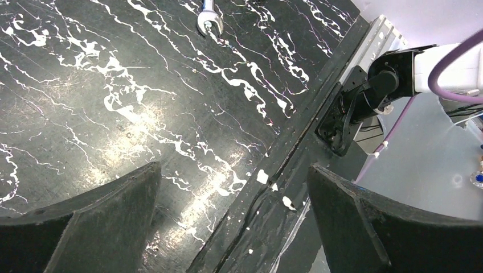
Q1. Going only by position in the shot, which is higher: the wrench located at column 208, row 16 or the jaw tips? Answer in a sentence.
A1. In the shot, the wrench located at column 208, row 16 appears higher than the jaw tips.

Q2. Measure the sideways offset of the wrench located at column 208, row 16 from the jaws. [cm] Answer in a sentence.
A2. The left/right displacement of the wrench located at column 208, row 16 relative to the tool tip is 4.3 centimetres left.

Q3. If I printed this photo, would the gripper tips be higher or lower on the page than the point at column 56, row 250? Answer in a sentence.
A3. In the photo, the gripper tips appear higher than the point at column 56, row 250.

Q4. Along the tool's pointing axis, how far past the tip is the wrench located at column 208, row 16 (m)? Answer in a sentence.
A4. Looking down the gripper's axis, the fingertips are behind the wrench located at column 208, row 16 by 0.315 metres.

